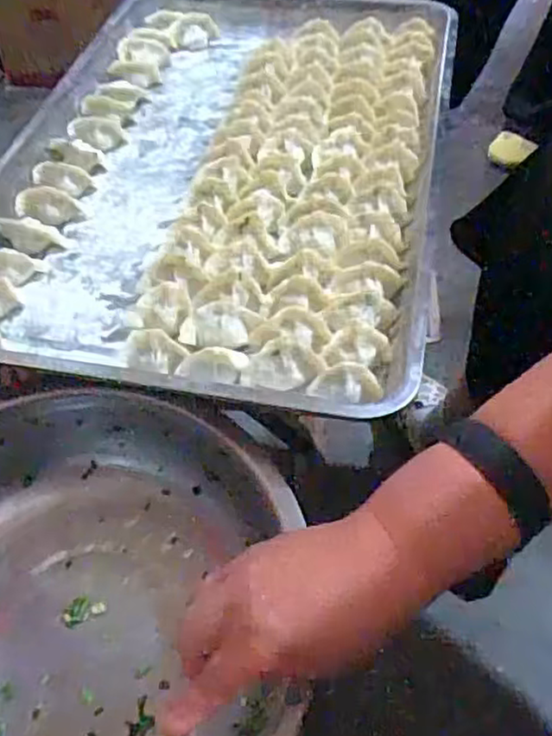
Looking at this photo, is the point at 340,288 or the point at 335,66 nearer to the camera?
the point at 340,288

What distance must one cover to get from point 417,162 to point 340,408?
0.31 metres

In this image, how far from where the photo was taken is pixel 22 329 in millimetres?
555

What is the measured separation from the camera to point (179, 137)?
73.0cm

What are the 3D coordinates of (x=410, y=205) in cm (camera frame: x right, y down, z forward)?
(11.9, -14.4, 60.5)

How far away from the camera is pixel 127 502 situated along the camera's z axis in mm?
566

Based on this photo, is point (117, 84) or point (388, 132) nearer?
point (388, 132)

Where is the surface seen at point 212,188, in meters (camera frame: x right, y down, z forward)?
(-0.058, -0.162, 0.620)

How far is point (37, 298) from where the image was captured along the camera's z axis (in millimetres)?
573

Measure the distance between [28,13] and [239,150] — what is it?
3.562 ft

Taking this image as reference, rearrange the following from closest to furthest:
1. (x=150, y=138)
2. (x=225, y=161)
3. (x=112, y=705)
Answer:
(x=112, y=705) → (x=225, y=161) → (x=150, y=138)

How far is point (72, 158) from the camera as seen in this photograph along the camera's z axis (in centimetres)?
67.6

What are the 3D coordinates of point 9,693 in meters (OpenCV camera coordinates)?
(-0.198, 0.242, 0.506)

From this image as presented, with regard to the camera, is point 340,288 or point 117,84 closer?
point 340,288

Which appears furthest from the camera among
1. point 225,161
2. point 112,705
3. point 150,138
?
point 150,138

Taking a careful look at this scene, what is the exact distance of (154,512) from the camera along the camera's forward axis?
0.56 metres

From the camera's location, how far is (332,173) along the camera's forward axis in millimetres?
633

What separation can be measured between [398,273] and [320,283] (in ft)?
0.21

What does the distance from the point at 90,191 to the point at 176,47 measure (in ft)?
0.86

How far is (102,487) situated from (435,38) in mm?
585

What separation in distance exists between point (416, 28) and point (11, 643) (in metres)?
0.72

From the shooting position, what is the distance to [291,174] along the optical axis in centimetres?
64.5

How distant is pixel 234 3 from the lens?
0.82 meters
